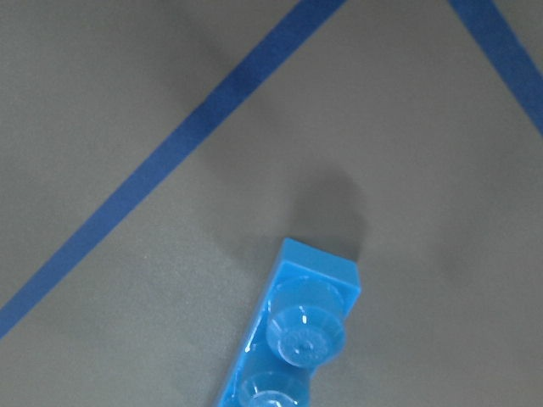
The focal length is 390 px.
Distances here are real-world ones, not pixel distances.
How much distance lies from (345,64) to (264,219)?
0.214ft

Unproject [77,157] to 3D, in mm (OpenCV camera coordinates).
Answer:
(-76, -19, 154)

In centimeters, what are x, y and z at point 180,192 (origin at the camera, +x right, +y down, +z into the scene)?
(-3.6, -0.5, 15.7)

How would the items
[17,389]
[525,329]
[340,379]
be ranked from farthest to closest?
[17,389] → [340,379] → [525,329]

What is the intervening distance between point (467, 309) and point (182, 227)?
12.6 cm

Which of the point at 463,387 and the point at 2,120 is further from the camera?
the point at 463,387

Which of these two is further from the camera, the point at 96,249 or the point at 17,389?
the point at 17,389

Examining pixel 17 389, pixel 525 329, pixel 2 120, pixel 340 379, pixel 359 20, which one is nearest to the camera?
pixel 359 20

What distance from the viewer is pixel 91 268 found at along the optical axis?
0.176 metres

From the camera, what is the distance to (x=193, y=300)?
18.0cm

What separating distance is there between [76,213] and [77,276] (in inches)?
1.31

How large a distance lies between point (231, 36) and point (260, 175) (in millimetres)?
50

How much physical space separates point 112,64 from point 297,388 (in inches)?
5.23

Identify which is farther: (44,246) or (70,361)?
(70,361)

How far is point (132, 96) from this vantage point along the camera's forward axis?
0.142 m

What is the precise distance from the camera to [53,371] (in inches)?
8.15

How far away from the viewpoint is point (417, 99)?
0.444 ft

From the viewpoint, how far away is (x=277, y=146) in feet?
0.480

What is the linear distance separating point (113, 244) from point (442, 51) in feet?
0.482

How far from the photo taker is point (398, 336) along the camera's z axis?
0.178 meters

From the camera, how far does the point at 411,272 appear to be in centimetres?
16.4

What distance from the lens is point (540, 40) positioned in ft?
0.410

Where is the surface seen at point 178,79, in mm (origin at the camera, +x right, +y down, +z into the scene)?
(-33, -45, 139)
